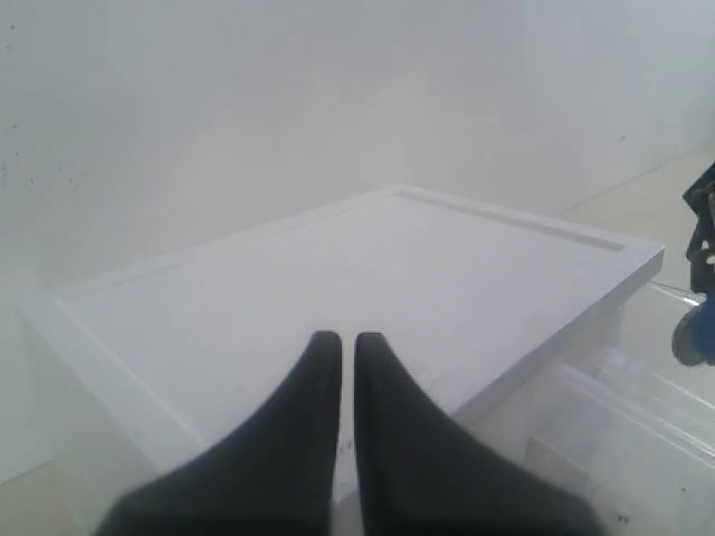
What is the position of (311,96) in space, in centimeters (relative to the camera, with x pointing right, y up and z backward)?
(-4.2, 13.8, -51.6)

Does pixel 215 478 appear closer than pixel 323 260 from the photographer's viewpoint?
Yes

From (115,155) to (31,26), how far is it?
98 millimetres

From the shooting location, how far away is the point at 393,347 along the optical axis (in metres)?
0.294

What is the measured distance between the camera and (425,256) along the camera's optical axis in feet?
1.341

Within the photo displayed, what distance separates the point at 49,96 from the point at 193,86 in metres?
0.103

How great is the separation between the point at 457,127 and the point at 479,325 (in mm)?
431

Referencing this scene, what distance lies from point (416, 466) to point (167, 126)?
0.411 metres

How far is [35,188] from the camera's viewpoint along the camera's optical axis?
379 mm

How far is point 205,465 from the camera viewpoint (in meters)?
0.066

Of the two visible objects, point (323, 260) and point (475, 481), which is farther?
point (323, 260)

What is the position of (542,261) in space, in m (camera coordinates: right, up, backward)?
(0.131, -0.013, -0.386)

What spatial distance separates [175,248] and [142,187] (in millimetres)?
61

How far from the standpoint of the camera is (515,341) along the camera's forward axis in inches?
11.33

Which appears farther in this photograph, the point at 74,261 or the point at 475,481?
the point at 74,261

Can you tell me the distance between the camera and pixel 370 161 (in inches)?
23.60

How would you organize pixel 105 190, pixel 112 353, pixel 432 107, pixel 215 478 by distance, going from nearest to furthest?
pixel 215 478 → pixel 112 353 → pixel 105 190 → pixel 432 107

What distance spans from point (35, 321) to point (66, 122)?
0.145 metres

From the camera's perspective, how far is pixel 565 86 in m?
0.858

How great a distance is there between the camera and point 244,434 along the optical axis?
0.073 meters

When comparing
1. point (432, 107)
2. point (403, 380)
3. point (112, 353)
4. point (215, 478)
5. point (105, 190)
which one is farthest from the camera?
point (432, 107)

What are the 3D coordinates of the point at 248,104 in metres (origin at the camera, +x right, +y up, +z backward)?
(-0.091, 0.119, -0.471)

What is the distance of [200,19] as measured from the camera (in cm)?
41.7
